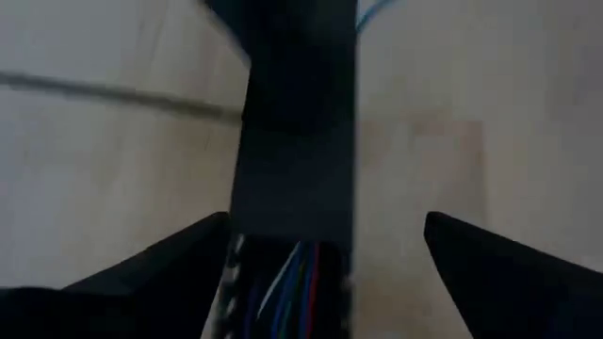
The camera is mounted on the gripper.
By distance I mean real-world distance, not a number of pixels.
Operator: Please compute the straight-line distance between point (397, 176) and point (439, 70). Use a full sentence.
Robot: The direct distance between point (397, 176) and point (439, 70) works out to 3.3 in.
Operator: Can you estimate how far point (214, 100) is from point (257, 208)? Use a full sentence.
Robot: The 3D distance between point (257, 208) and point (214, 100) comes to 3.1 in.
Operator: Report the depth value at point (439, 70). Use a full sentence.
Robot: From the look of it, point (439, 70) is 8.0 in from the camera.
Operator: Which sits further from the lens, point (471, 63) or point (471, 219)? Use a full sentence.
Robot: Comparing point (471, 63) and point (471, 219), the more distant object is point (471, 63).
